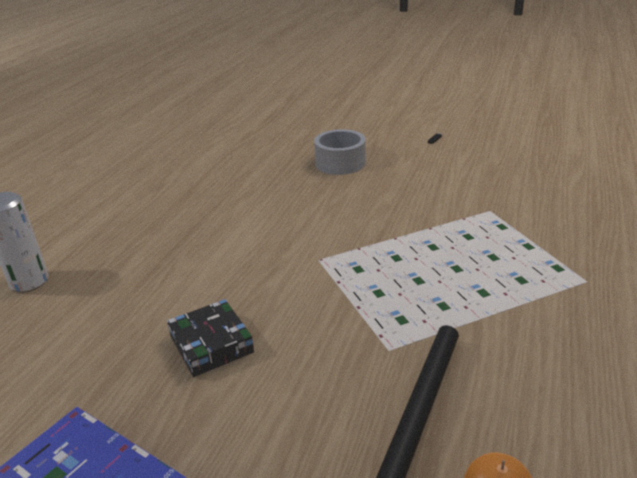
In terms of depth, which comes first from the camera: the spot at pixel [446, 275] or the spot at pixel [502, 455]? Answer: spot at pixel [502, 455]
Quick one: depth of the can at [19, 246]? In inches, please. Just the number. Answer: 32.3
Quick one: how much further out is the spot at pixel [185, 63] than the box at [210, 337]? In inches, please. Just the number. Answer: 40.3
